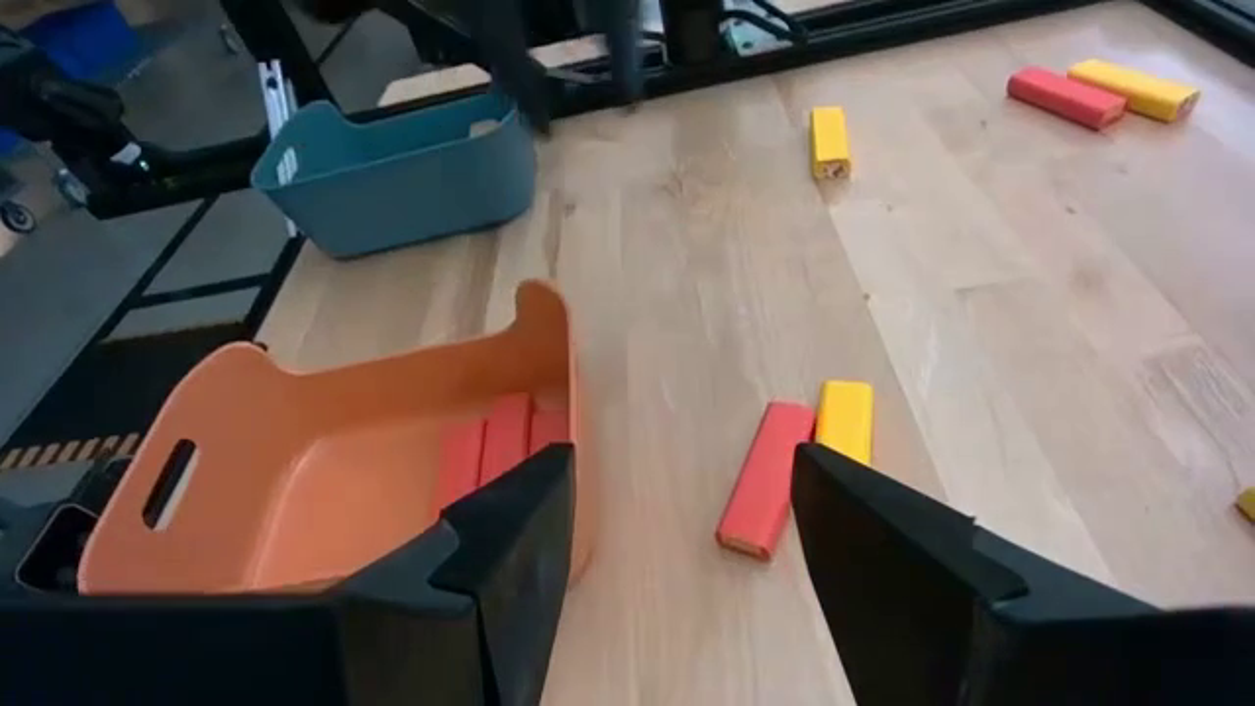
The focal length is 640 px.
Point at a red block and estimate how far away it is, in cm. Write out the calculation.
Location: (1079, 100)
Endpoints: (1012, 78), (1119, 117)
Span in pixels = √((1119 − 1012)² + (117 − 78)²) = 114 px
Actual span ≈ 7.7 cm
Depth = focal length × actual span / span in pixels = 640 × 7.7 / 114 = 43.2 cm
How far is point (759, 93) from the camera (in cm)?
56.2
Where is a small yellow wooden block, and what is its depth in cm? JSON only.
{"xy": [830, 140], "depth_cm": 45.6}
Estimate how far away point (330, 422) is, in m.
0.357
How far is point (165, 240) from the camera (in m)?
2.537
